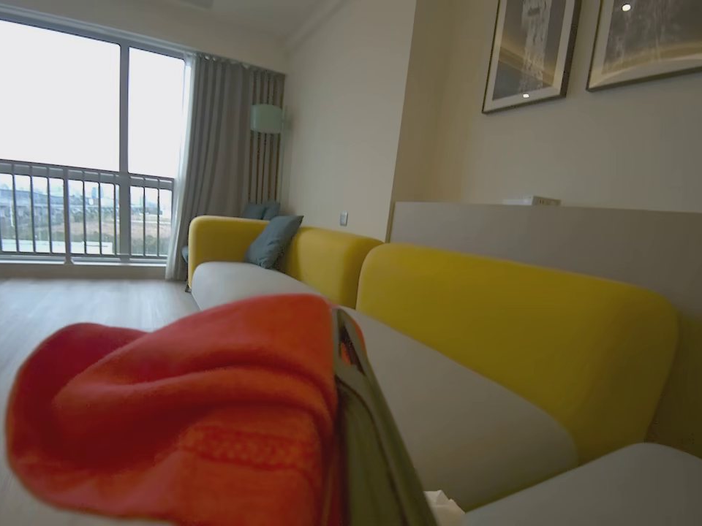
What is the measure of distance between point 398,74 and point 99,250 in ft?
9.651

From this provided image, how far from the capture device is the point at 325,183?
267.1 centimetres

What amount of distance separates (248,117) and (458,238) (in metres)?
2.598

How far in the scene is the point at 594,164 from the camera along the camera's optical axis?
1399 millimetres

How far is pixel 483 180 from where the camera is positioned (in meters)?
1.821

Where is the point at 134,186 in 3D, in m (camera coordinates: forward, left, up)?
(3.176, 2.017, 0.712)

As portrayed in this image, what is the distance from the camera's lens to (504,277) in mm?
1136

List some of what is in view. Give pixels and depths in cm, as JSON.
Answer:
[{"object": "grey seat", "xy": [466, 432], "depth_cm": 76.9}]

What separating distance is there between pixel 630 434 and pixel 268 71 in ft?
11.939

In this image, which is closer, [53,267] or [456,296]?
[456,296]

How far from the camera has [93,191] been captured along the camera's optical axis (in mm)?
3026

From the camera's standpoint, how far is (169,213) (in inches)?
131.19

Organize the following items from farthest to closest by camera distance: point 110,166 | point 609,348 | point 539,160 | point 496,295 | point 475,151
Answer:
point 110,166, point 475,151, point 539,160, point 496,295, point 609,348

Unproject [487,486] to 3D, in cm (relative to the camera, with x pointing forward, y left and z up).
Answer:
(65.4, -24.0, -39.7)

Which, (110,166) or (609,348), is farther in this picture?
(110,166)

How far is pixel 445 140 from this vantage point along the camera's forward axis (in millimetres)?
2040

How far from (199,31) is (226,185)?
134.5 centimetres

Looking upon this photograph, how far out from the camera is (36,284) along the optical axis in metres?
2.564
